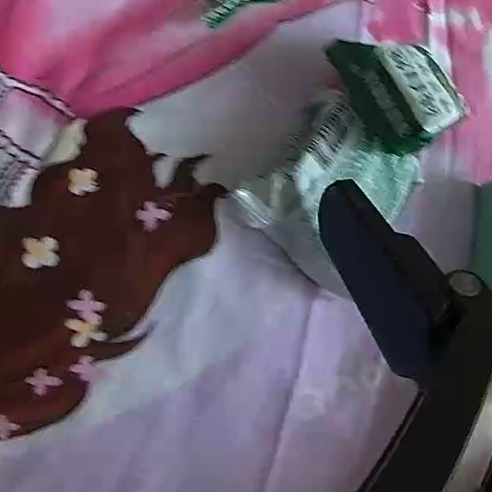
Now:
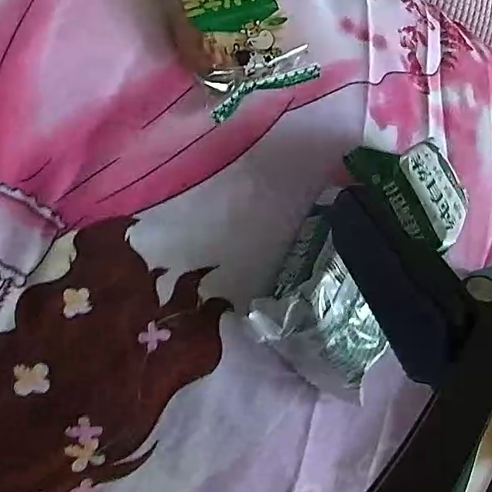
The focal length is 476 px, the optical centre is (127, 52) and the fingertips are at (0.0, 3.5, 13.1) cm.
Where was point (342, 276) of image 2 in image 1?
[326, 158]
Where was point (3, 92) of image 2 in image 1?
[23, 9]
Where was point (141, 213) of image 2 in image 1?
[144, 105]
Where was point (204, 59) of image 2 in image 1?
out of view
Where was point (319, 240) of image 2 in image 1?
[308, 132]
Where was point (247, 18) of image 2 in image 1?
out of view
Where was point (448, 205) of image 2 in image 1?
[432, 97]
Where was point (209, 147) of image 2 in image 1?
[207, 50]
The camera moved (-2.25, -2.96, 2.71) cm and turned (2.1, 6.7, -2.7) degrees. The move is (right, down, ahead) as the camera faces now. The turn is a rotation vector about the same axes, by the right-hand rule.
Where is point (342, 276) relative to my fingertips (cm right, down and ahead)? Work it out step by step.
Same point in image 1: (326, 158)
Lens distortion: too large to triangulate
Depth ≈ 14.1 cm
Right of the camera ≈ 7.5 cm
Down from the camera ≈ 7.8 cm
From the fingertips = (right, down, depth) - fingertips = (7.5, 7.8, 14.1) - (0.0, 3.5, 13.1) = (7.5, 4.3, 1.0) cm
Is that point where the fingertips would close? no
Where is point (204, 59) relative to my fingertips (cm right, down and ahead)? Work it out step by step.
Same point in image 1: out of view, so can't triangulate
Depth ≈ 19.2 cm
Right of the camera = (x - centre x) · depth / focal length = (204 - 127) · 19.2 / 476 = 3.1 cm
Down from the camera = (y - centre y) · depth / focal length = (59 - 52) · 19.2 / 476 = 0.3 cm
From the fingertips = (right, down, depth) - fingertips = (3.1, 0.3, 19.2) - (0.0, 3.5, 13.1) = (3.1, -3.2, 6.1) cm
Is that point where the fingertips would close? no
